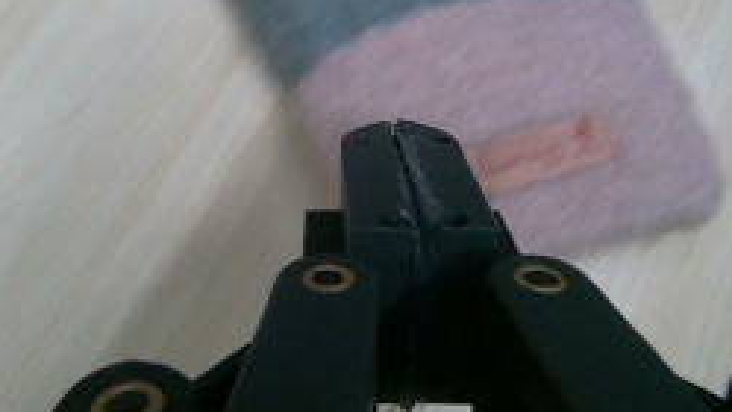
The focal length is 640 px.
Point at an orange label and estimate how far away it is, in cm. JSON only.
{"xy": [548, 151], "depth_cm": 12.8}
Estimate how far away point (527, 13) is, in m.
0.151
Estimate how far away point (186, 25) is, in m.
0.138
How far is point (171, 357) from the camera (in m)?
0.120
